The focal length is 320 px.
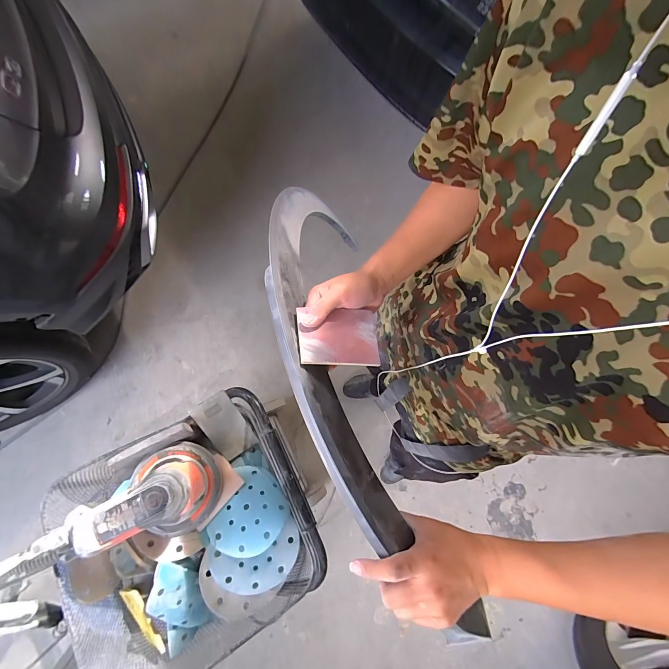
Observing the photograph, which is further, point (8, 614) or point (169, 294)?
point (169, 294)

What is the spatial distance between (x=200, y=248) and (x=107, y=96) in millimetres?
581

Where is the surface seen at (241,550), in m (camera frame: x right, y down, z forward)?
(-0.148, 0.344, 0.512)

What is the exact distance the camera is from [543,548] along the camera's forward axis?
361 mm

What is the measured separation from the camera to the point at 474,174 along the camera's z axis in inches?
16.26

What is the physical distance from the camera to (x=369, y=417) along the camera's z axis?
4.434 feet

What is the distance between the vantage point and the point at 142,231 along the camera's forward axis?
1025mm

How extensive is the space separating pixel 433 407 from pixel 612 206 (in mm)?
327

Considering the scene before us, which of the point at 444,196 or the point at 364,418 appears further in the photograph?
the point at 364,418

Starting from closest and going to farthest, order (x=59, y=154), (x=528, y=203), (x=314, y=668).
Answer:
1. (x=528, y=203)
2. (x=59, y=154)
3. (x=314, y=668)

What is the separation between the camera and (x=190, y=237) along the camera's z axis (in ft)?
4.713

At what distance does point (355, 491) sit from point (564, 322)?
25.7cm

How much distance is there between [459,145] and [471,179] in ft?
0.175

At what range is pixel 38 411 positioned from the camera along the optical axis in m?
1.229

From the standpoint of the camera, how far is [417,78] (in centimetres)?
120.2

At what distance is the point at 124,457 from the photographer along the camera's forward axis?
52.6cm

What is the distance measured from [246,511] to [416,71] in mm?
1505

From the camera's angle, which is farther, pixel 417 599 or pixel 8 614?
pixel 8 614

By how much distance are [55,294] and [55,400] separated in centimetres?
60.5

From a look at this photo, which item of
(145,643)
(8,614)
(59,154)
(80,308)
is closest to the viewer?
(145,643)

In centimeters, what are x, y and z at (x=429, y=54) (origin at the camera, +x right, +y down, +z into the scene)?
(33.1, -97.1, 111.6)

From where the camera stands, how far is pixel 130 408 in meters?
1.321

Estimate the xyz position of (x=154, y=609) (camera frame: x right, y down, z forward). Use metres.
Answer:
(-0.266, 0.407, 0.475)
